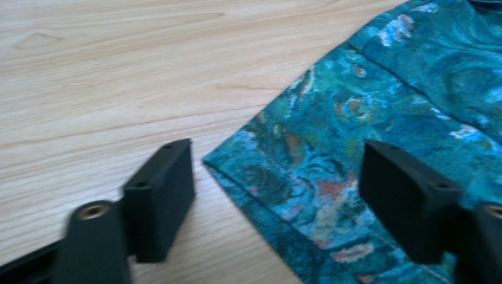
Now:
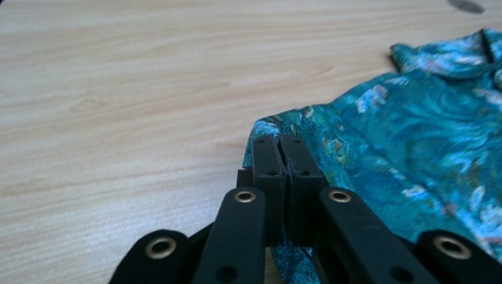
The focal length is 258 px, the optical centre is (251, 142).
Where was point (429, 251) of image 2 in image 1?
on the gripper
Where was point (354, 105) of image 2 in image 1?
[377, 39]
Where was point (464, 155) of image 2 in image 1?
out of view
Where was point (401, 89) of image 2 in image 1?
[429, 18]
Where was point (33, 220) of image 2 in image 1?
out of view
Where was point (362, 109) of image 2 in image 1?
[387, 43]
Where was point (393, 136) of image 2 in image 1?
[429, 69]
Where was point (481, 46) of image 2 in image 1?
out of view
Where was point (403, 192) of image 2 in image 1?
[451, 134]
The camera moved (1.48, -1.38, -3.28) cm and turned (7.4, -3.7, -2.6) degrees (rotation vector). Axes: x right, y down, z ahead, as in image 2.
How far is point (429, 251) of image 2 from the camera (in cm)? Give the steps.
In image 1: it moves with the camera, so can't triangulate
Estimated depth ≈ 5.5 cm
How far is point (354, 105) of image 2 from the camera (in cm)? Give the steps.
In image 1: (377, 39)
Lens distortion: small
Corrected for the turn = (377, 39) rotated by (-7.4, 3.7, 2.6) degrees = (396, 79)
Parallax in x = 396 - 354 = 42 px
Pixels from centre = 396 - 251 = 145 px
Depth = (focal length * move right - pixels from centre * move ahead) / parallax = (258 * 1.48 - 145 * (-3.28)) / 42 = (381.84 - (-475.6)) / 42 = 857.44 / 42 = 20.4 cm
